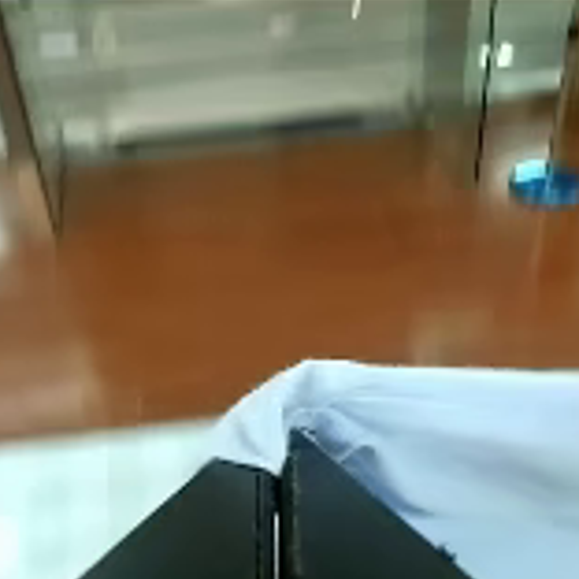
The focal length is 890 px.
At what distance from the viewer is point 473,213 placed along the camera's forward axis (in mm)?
1427

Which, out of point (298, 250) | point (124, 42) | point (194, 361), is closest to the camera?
point (194, 361)

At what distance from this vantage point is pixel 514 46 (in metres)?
1.784

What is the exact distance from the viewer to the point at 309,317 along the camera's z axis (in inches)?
48.15

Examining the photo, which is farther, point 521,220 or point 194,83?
point 194,83

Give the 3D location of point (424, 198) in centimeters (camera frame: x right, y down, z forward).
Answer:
(22.2, -14.9, 147.0)

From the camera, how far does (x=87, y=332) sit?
47.92 inches

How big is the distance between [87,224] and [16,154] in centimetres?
29.0

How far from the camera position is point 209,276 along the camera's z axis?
4.328ft

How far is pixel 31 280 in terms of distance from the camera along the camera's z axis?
1329 millimetres

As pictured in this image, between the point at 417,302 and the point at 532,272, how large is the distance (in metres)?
0.183

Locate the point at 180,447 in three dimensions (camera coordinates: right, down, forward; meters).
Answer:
(-0.119, 0.172, 0.966)

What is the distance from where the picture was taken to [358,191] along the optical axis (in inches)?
59.01

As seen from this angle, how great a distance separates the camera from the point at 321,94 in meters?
1.844

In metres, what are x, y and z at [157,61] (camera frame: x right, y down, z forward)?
(-0.253, -0.439, 1.730)

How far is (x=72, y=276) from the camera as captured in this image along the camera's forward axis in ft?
4.382

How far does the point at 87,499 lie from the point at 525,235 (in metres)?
0.786

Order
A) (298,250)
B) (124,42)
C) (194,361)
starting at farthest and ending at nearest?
1. (124,42)
2. (298,250)
3. (194,361)

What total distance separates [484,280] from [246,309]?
1.119 feet

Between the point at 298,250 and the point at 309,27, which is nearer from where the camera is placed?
the point at 298,250

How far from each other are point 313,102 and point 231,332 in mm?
791

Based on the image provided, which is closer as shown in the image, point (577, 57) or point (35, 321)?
point (35, 321)

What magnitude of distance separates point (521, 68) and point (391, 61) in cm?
26.1
